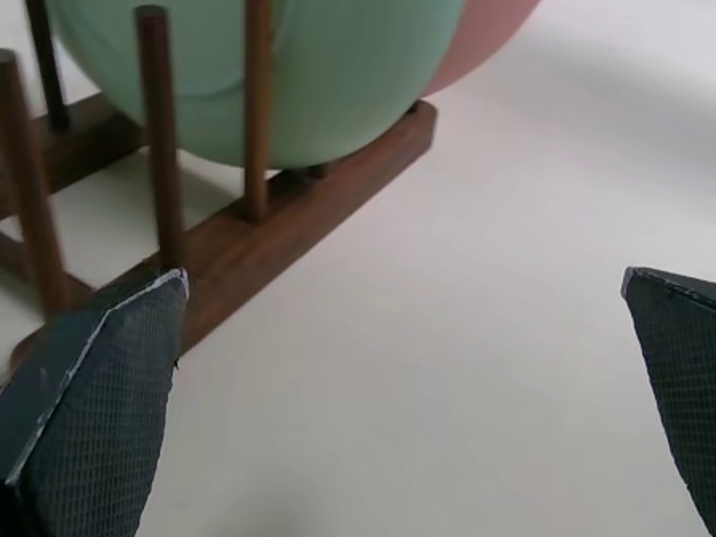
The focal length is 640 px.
I want to know how far point (322, 500) is from the camera.
Options: 22cm | 11cm | 32cm | 15cm
15cm
whether point (160, 183) is farther from the viewer than point (434, 345)
Options: Yes | No
No
How far is point (263, 523) from me, looking through this camera?
Options: 32cm | 15cm
15cm
Could you estimate how far point (197, 523) is from the camera?
Options: 15cm | 27cm
15cm
camera to point (271, 114) distance pls
Options: 20cm | 12cm
20cm
I need the actual distance from point (322, 500) to point (271, 114), not the on-screen one.
Options: 8cm | 11cm | 5cm
11cm
